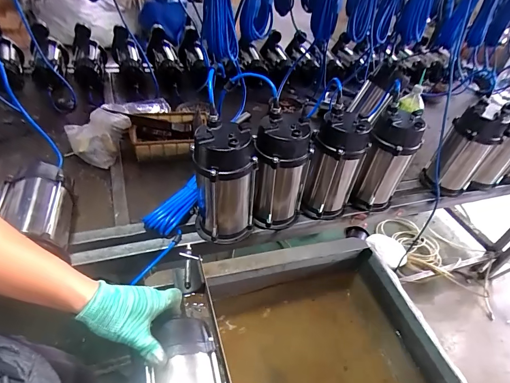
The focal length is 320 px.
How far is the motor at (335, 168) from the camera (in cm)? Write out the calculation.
Edge pixels: (354, 113), (311, 218)
Real size ~ 28.2 cm
Size in pixels = sqrt((354 - 311)**2 + (218 - 113)**2) = 113 px
Depth = focal length * real size / size in pixels = 320 * 28.2 / 113 = 79.9 cm
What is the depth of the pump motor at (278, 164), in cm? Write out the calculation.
Edge pixels: (275, 99), (271, 229)
Real size ~ 30.7 cm
Size in pixels = sqrt((275 - 271)**2 + (229 - 99)**2) = 130 px
Depth = focal length * real size / size in pixels = 320 * 30.7 / 130 = 75.6 cm
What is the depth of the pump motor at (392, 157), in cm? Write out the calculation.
Edge pixels: (404, 111), (371, 211)
Real size ~ 27.8 cm
Size in pixels = sqrt((404 - 371)**2 + (211 - 111)**2) = 105 px
Depth = focal length * real size / size in pixels = 320 * 27.8 / 105 = 84.7 cm
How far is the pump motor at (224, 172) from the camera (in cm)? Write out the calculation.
Edge pixels: (214, 116), (219, 243)
Real size ~ 28.0 cm
Size in pixels = sqrt((219 - 214)**2 + (243 - 116)**2) = 127 px
Depth = focal length * real size / size in pixels = 320 * 28.0 / 127 = 70.6 cm
